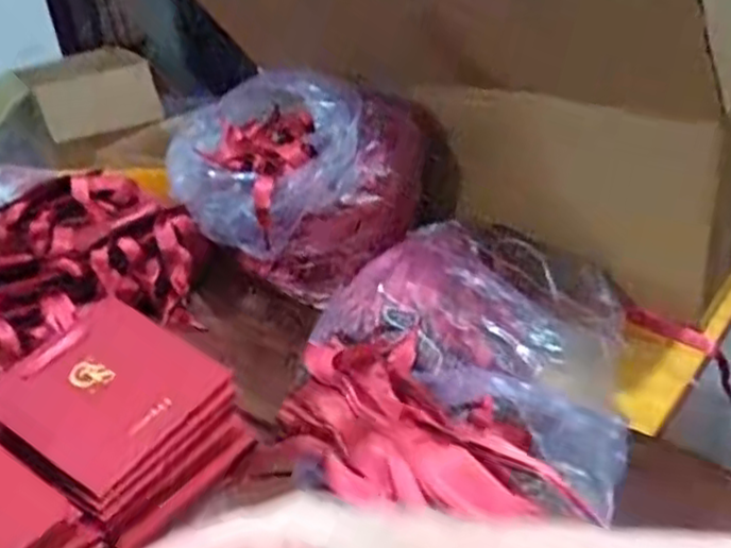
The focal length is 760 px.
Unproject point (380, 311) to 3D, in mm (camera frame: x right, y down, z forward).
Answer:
(14, 34, 692)

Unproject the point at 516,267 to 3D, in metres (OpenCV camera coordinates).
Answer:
(0.157, -0.007, 0.793)

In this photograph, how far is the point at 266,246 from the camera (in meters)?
0.85

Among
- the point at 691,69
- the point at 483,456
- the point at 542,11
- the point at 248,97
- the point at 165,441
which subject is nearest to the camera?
the point at 483,456

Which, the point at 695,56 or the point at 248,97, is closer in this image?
the point at 695,56

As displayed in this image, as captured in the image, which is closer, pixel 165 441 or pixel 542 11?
pixel 165 441

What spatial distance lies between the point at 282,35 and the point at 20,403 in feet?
2.03

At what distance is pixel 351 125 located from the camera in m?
0.84

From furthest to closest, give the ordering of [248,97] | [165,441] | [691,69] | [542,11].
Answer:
[248,97], [691,69], [542,11], [165,441]

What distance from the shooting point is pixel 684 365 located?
785 mm

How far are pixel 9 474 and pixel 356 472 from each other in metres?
0.25

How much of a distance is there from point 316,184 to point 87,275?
0.26 m

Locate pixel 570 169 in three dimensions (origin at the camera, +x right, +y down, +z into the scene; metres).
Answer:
(0.315, -0.161, 1.176)

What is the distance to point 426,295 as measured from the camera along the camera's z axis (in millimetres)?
687

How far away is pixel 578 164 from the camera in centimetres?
115.2

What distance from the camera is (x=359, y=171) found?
83.8 cm

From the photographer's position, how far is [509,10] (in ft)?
2.64

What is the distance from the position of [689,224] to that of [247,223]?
962 mm

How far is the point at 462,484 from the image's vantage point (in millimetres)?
522

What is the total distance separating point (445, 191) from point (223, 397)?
55.4 cm

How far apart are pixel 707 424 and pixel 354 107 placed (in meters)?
0.75

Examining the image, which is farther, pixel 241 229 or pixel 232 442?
pixel 241 229

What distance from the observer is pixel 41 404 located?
2.038 feet
